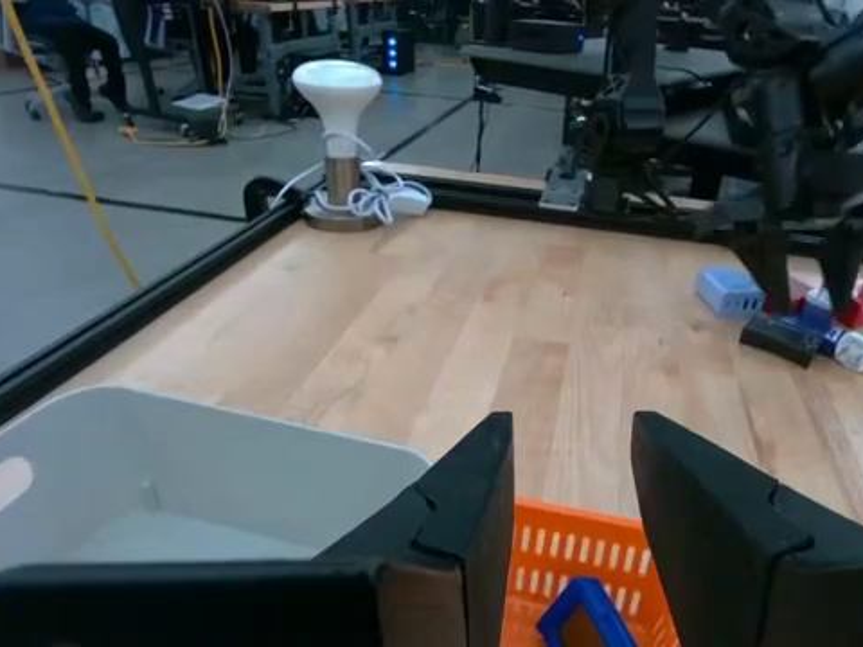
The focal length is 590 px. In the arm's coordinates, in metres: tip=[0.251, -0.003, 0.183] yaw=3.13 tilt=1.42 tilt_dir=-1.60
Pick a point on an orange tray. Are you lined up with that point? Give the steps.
Orange tray: at (574, 541)
Where the gripper would land if it went straight down: below the image
Offset right in the image ≈ 0.029 m
Offset up in the image ≈ 0.104 m
Image right, in the arm's axes = (cos(yaw), sin(yaw)) = (cos(3.13), sin(3.13)) = (-1.000, 0.012)
Image up, in the arm's axes = (-sin(yaw), cos(yaw)) = (-0.012, -1.000)
Move = offset right × image right + offset up × image up = 0.029 × (-1.000, 0.012) + 0.104 × (-0.012, -1.000) = (-0.030, -0.104) m
Goal = tip + move = (0.251, -0.003) + (-0.030, -0.104) = (0.221, -0.107) m
Length of the move = √((-0.030)² + (-0.104)²) = 0.108 m
Lined up (within 0.02 m)? 0.108 ≥ 0.02, so no
